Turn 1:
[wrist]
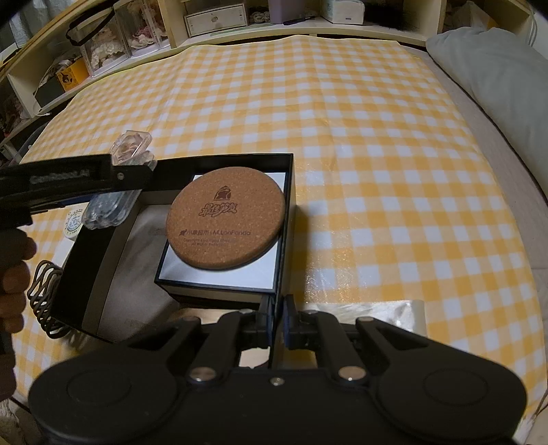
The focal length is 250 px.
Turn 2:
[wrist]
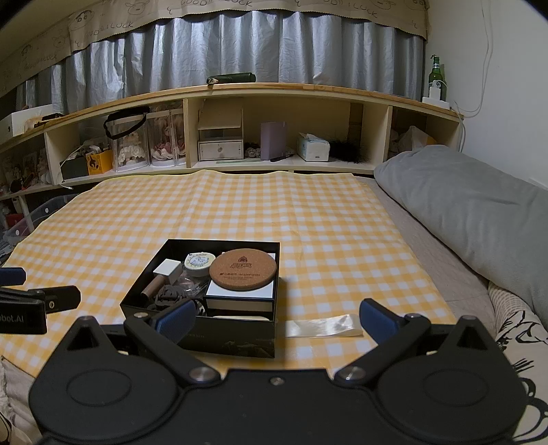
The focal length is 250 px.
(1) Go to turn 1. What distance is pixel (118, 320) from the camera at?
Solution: About 20.9 cm
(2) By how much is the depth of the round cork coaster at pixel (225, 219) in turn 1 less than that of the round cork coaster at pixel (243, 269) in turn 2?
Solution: 17.2 cm
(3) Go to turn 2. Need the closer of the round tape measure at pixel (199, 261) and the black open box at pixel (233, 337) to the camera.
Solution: The black open box
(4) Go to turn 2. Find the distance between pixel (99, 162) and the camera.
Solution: About 83.2 cm
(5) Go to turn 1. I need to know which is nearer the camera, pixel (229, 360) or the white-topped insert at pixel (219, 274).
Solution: Pixel (229, 360)
